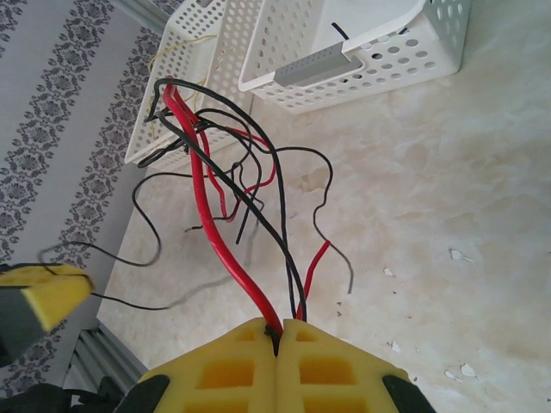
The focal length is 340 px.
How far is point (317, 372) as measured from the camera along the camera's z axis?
0.07m

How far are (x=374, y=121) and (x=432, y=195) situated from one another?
0.330 feet

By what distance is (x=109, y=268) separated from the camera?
76.2cm

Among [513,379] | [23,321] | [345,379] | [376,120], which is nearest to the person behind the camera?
[345,379]

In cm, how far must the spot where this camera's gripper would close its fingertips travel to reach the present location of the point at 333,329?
20.5

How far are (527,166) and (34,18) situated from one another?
0.85 metres

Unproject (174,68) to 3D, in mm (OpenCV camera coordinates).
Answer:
(-208, -290, 690)

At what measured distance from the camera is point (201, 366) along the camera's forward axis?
6.9 cm

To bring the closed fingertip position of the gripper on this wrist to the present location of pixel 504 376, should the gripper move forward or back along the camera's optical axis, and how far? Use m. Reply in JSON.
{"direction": "forward", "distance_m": 0.098}

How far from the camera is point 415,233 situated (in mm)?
257

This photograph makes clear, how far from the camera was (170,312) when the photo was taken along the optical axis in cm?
48.0

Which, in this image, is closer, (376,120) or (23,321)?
(23,321)

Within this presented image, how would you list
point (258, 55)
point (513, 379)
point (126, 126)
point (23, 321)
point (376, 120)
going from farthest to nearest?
1. point (126, 126)
2. point (258, 55)
3. point (376, 120)
4. point (23, 321)
5. point (513, 379)

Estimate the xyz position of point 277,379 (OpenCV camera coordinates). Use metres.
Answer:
(0.000, 0.032, 0.063)

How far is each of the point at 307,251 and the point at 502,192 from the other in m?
0.17

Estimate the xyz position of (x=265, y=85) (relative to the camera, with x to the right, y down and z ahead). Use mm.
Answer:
(-10, -128, 348)

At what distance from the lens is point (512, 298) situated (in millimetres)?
200

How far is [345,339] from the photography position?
271 mm

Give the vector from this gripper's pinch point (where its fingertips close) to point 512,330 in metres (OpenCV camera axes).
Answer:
(0.137, 0.035, 0.102)

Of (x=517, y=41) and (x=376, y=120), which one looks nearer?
(x=517, y=41)

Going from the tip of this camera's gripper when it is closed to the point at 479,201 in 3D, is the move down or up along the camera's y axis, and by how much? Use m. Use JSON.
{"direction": "up", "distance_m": 0.041}

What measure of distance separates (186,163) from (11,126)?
1.184ft

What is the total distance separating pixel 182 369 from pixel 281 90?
32.8 centimetres

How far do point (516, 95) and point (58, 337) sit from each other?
848mm

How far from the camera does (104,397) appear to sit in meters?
0.50

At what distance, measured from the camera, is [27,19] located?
0.65 meters

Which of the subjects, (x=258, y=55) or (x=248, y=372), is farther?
(x=258, y=55)
